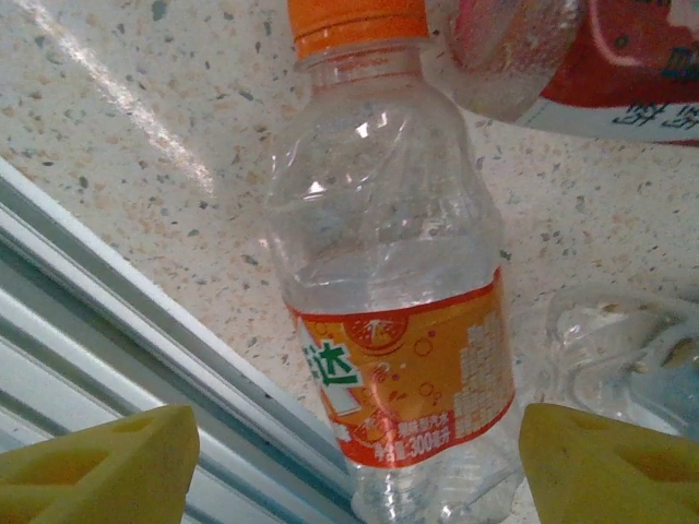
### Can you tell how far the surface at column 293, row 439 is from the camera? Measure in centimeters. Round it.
18 centimeters

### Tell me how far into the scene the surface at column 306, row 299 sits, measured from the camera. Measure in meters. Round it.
0.10 meters

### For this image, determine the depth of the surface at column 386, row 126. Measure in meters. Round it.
0.09 meters

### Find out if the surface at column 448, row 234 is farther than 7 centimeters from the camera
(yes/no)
Yes

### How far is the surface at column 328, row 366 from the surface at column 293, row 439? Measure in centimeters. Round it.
9 centimeters

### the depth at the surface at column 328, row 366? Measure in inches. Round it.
4 inches

